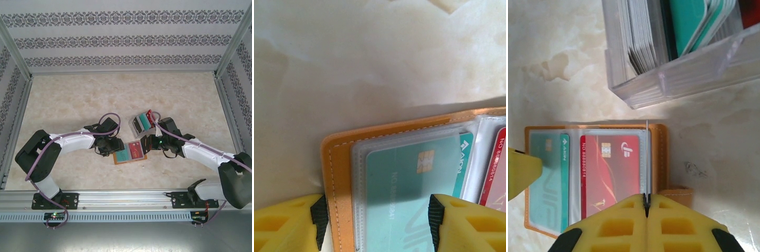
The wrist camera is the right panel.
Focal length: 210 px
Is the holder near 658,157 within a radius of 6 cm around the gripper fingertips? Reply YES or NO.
YES
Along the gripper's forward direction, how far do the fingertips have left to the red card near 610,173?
5.4 cm
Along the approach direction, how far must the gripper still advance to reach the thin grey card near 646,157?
3.7 cm
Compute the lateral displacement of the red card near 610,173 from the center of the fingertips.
Left 2.7 cm
